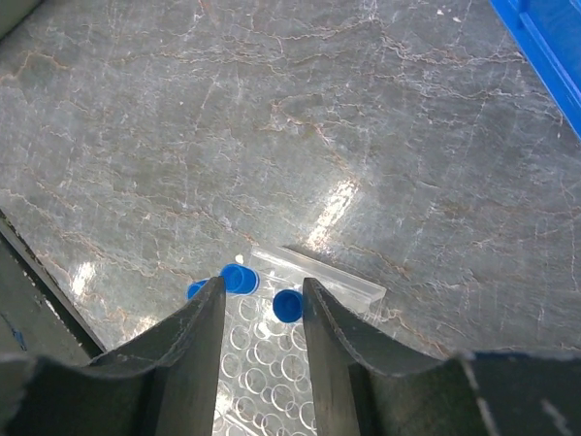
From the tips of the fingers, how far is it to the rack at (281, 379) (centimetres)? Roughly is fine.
13

